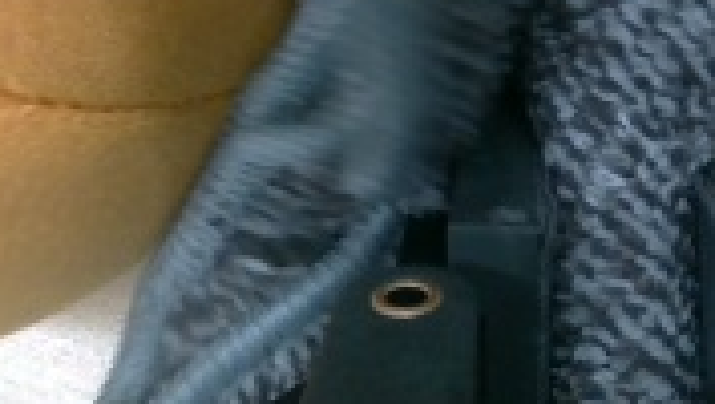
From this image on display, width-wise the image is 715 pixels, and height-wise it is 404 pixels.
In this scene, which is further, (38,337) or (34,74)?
(38,337)

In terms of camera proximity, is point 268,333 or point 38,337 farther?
point 38,337

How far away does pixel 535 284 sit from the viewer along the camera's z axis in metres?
0.07

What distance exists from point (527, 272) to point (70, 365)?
0.09m

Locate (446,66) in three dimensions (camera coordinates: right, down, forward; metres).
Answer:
(0.008, -0.013, 0.082)

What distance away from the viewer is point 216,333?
0.09 metres

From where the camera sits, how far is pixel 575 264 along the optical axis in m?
0.08

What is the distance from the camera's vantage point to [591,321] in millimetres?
77

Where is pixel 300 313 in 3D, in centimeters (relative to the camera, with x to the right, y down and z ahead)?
(-0.5, 1.0, 8.8)

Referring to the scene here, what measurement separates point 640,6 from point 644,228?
2.0 centimetres

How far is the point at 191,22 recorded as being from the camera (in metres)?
0.10

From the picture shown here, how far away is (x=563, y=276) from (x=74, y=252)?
59 millimetres

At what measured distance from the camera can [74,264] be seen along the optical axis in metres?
0.10

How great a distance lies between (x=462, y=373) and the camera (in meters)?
0.06

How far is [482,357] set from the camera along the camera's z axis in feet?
0.23

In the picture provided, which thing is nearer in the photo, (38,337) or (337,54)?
(337,54)

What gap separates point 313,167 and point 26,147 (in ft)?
0.10

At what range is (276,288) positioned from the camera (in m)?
0.09

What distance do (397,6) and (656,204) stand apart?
0.03 m

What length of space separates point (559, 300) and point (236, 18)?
3.9cm

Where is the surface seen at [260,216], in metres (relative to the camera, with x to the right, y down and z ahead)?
(-0.009, 0.001, 0.090)
